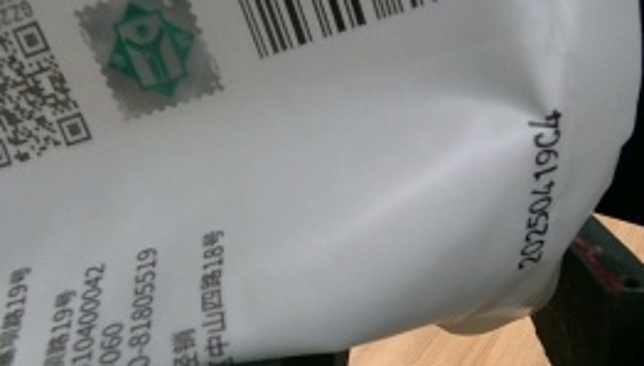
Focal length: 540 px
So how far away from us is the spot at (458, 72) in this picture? 6.1 cm
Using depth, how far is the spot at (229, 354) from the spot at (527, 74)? 4.7 cm
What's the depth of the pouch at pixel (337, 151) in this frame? 6.5 cm
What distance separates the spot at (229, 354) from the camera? 6.3 cm
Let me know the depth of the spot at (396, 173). 6.2 cm
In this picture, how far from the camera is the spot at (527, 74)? 5.9 cm
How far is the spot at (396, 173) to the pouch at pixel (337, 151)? 0.8 cm
